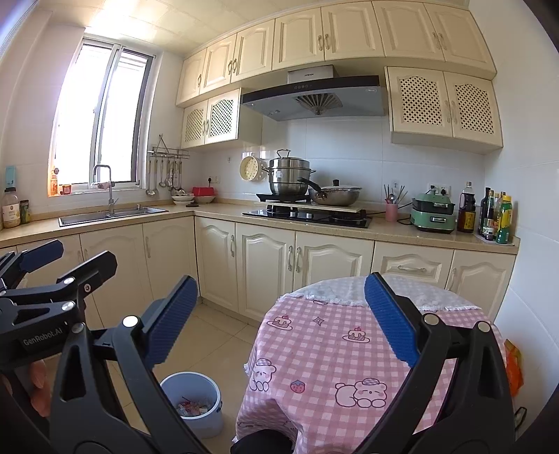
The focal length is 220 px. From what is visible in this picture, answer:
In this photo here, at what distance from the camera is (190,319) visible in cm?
137.7

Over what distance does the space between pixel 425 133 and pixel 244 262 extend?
4.394ft

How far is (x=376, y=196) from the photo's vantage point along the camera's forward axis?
1.413m

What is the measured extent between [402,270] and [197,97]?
201.6 centimetres

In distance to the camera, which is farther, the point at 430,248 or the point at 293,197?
the point at 293,197

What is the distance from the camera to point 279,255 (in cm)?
118.5

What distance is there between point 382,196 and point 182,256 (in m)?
1.483

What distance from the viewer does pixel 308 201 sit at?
1.415 m

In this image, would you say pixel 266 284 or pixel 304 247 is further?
pixel 266 284

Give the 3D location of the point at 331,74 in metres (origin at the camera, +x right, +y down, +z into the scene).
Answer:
(0.310, -0.861, 1.095)

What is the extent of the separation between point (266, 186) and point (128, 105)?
5.119 ft

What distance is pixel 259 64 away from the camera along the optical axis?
126.9cm

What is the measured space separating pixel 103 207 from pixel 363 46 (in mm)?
2108

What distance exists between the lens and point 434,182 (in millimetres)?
1198

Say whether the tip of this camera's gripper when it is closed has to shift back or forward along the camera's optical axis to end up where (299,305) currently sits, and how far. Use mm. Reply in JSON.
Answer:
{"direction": "forward", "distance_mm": 355}

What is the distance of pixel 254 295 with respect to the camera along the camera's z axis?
1315mm

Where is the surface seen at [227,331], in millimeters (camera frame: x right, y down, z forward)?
(-365, 803, 1298)

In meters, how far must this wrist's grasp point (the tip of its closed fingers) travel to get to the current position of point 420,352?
0.091

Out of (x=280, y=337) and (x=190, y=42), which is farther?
(x=190, y=42)

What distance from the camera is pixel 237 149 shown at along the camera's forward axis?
197.0 centimetres

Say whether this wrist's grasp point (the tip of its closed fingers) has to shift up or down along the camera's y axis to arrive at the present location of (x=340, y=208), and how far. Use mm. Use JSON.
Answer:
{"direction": "up", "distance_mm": 74}

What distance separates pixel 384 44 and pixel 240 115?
3.870 feet

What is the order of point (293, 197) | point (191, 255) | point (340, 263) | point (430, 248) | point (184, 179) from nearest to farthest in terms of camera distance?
point (430, 248), point (340, 263), point (293, 197), point (191, 255), point (184, 179)

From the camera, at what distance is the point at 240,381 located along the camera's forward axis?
0.861 metres

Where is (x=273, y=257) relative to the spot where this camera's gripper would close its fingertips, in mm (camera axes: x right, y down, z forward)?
(-47, 204, 1078)

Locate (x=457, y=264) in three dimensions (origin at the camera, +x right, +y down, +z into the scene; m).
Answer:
(0.815, 0.227, 0.732)

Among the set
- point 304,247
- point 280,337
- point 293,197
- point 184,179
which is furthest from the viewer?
point 184,179
